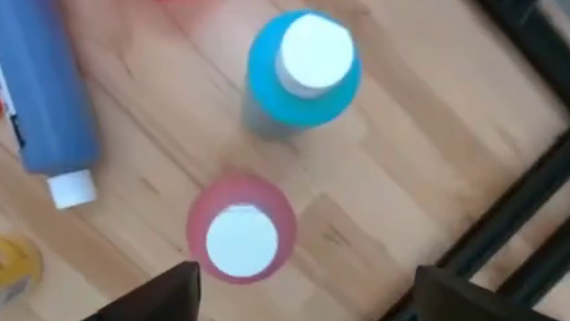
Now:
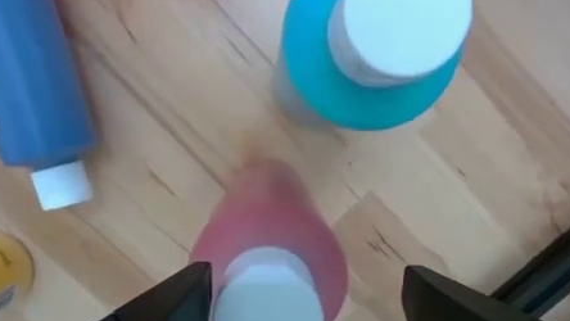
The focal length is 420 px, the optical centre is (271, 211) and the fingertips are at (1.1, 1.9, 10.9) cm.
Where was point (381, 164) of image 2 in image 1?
[331, 170]
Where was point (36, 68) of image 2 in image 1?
[58, 95]
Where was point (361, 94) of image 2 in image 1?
[298, 102]
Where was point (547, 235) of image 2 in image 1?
[464, 223]
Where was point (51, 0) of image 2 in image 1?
[69, 45]
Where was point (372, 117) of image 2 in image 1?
[307, 117]
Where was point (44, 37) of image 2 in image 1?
[64, 72]
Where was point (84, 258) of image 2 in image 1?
[86, 255]
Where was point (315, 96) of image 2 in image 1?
[269, 107]
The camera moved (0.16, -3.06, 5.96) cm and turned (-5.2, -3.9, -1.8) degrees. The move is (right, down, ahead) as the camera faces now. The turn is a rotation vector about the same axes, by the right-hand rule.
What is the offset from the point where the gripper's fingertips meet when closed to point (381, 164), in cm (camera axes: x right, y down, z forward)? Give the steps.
Same point in image 1: (331, 170)
Lens distortion: small
Without the rotation = (331, 170) rotated by (5.2, 3.9, 1.8) degrees = (363, 133)
Shift in y = 133 - 164 = -31 px
Pixels from centre = 133 - 211 = -78 px
Depth = (focal length * move down - pixels from centre * move ahead) / shift = (420 * (-3.06) - (-78) * 5.96) / (-31) = (-1285.2 - (-464.88)) / (-31) = -820.32 / (-31) = 26.5 cm
Right of the camera = (x - centre x) * depth / focal length = (381 - 271) * 26.5 / 420 = 6.9 cm
Down from the camera = (y - centre y) * depth / focal length = (164 - 211) * 26.5 / 420 = -3.0 cm
From the fingertips = (right, down, depth) - fingertips = (6.9, -3.0, 26.5) - (1.1, 1.9, 10.9) = (5.8, -4.9, 15.6) cm
Between the fingers? no
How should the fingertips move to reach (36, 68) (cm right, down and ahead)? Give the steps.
Same point in image 1: (58, 95)
Lens distortion: small
Without the rotation = (58, 95) rotated by (5.2, 3.9, 1.8) degrees = (91, 51)
Shift in x = 91 - 36 = 55 px
Pixels from centre = 91 - 271 = -180 px
Depth = (focal length * move right - pixels from centre * move ahead) / shift = (420 * 0.16 - (-180) * 5.96) / 55 = (67.2 - (-1072.8)) / 55 = 1140 / 55 = 20.7 cm
Right of the camera = (x - centre x) * depth / focal length = (36 - 271) * 20.7 / 420 = -11.6 cm
Down from the camera = (y - centre y) * depth / focal length = (68 - 211) * 20.7 / 420 = -7.0 cm
From the fingertips = (right, down, depth) - fingertips = (-11.6, -7.0, 20.7) - (1.1, 1.9, 10.9) = (-12.7, -8.9, 9.8) cm
Between the fingers? no
